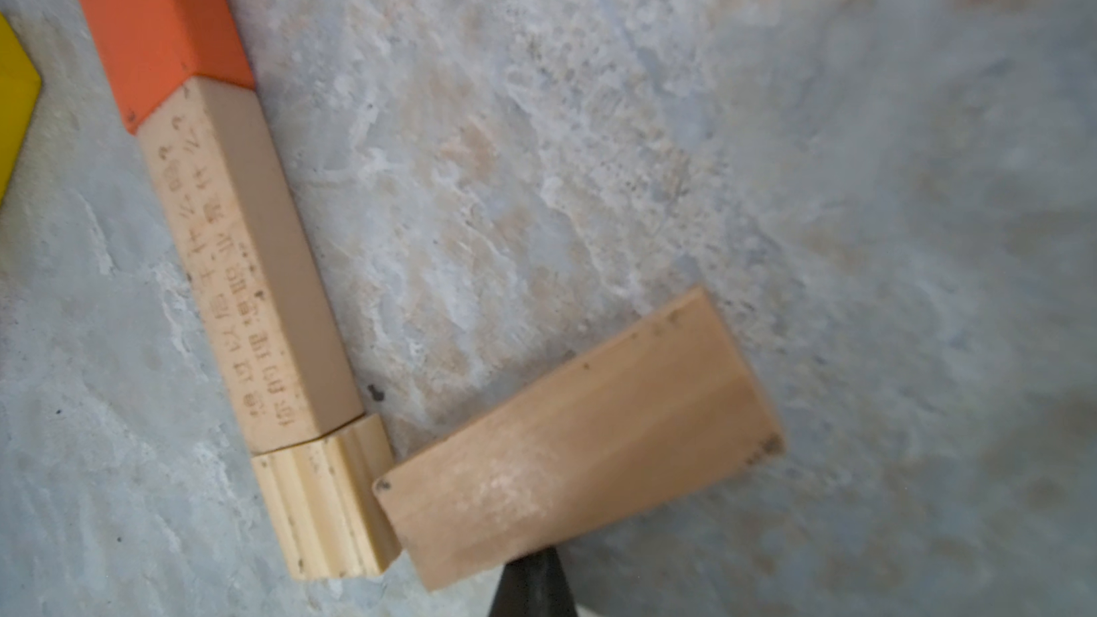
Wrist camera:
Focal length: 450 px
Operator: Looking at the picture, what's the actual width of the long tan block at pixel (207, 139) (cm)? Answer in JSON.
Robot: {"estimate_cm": 2.8}
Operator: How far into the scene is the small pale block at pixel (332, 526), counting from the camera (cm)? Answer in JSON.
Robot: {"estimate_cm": 10.0}
